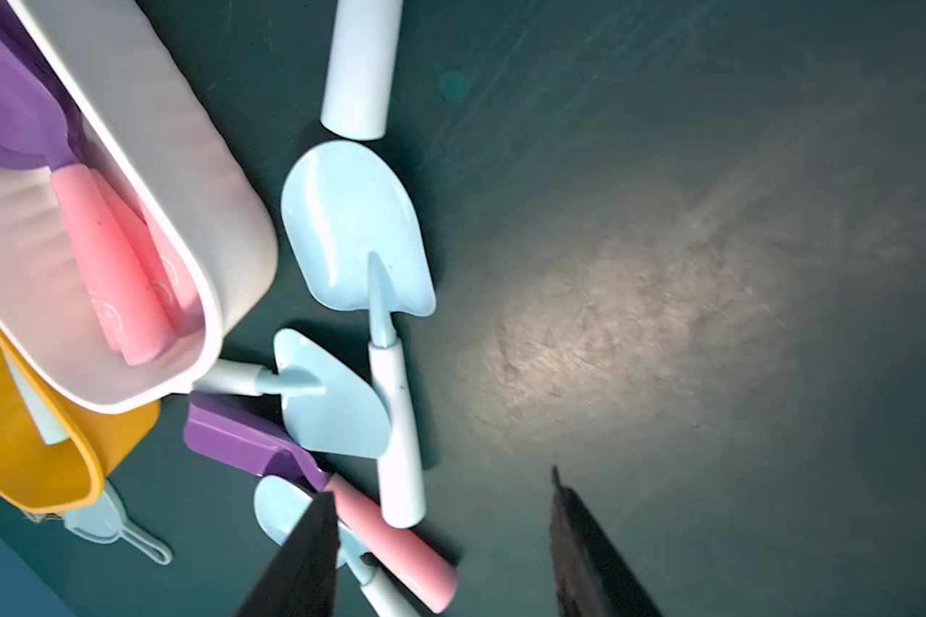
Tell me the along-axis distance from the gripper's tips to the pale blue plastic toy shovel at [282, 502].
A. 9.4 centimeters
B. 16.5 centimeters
B.
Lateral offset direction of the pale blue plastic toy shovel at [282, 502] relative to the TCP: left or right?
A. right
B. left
B.
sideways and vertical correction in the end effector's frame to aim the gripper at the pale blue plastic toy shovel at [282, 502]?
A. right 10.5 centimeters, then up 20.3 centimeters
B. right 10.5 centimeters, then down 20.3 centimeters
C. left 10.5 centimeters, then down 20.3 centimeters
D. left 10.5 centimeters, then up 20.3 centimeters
C.
